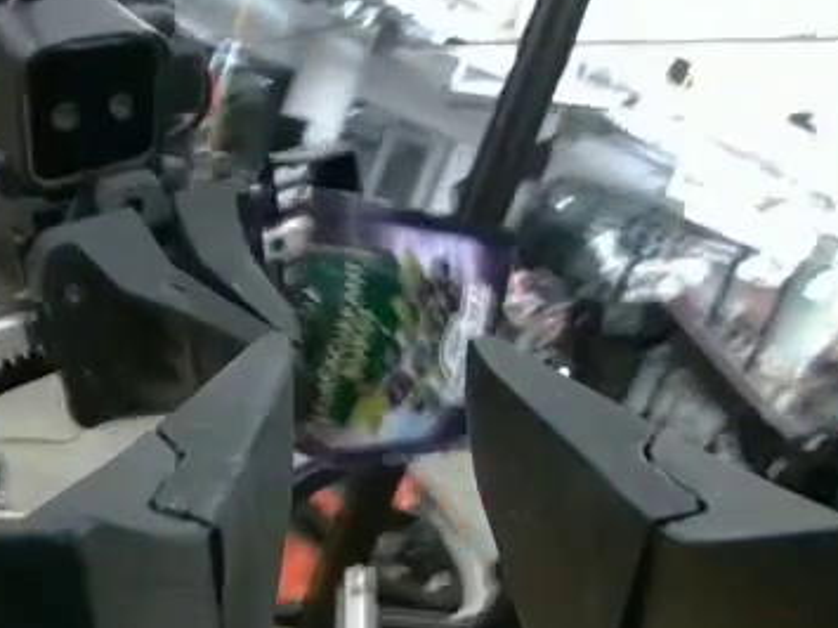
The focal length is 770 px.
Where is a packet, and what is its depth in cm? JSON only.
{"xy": [393, 275], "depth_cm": 17.0}
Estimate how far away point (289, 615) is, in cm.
72.5
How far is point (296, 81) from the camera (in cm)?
472.6
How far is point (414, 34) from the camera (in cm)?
459.7
